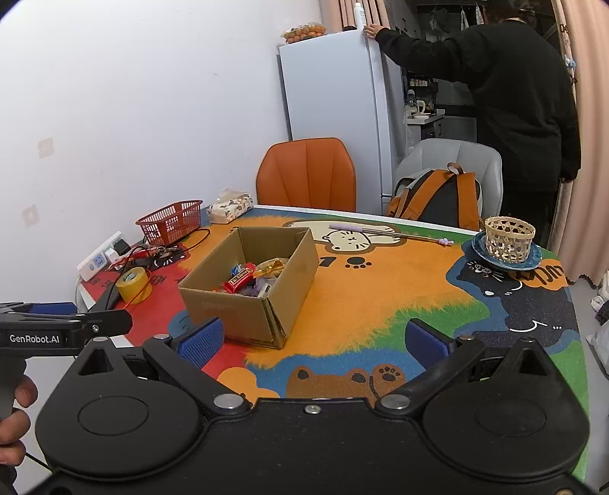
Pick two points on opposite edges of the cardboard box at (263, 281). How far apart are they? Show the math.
Physical size ≈ 18.3 cm
Edge pixels: (205, 257), (305, 298)
Size in the image = √((305 − 205)² + (298 − 257)²) = 108 px
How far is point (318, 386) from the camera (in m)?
0.333
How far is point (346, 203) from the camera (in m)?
1.304
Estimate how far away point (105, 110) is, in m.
0.650
